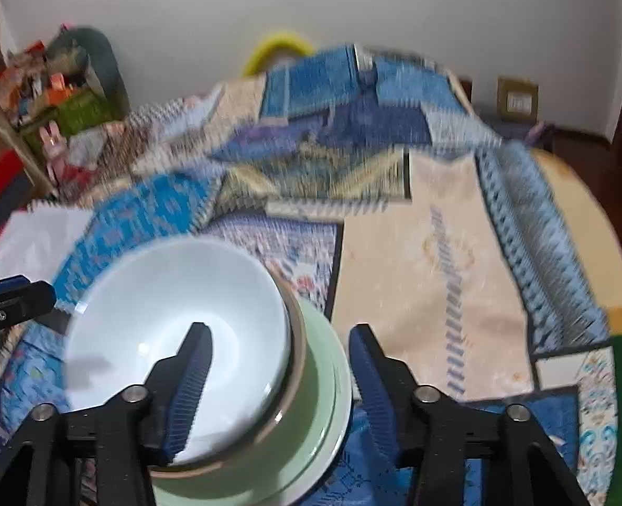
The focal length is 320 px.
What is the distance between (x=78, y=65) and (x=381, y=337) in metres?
1.832

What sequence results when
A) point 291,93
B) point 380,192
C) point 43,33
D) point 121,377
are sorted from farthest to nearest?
point 43,33
point 291,93
point 380,192
point 121,377

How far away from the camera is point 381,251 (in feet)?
0.988

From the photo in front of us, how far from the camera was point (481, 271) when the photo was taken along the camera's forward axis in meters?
0.261

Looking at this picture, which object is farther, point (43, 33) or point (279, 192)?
point (43, 33)

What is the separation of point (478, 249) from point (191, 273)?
0.845ft

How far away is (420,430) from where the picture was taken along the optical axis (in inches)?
2.65

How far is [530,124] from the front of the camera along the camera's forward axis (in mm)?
1169

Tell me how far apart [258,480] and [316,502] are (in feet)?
0.128

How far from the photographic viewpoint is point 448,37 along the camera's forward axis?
48.04 inches

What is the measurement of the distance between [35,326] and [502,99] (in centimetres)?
168.6

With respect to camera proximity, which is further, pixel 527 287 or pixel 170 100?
pixel 170 100

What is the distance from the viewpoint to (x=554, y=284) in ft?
0.779

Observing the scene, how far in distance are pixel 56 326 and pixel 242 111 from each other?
2.147 ft

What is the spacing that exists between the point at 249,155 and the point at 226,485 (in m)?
0.435

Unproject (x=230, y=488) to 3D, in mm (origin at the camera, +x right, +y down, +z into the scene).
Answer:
(-45, 143, 154)

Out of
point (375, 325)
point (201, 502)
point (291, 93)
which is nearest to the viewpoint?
point (201, 502)

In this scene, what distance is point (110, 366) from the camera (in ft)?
0.563

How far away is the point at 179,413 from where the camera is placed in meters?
0.075

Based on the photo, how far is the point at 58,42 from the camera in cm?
107.3

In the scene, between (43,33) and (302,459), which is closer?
(302,459)

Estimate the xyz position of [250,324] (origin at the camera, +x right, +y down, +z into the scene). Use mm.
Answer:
(-36, 43, 188)

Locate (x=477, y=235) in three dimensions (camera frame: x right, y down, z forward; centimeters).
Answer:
(17.4, -1.8, 30.5)
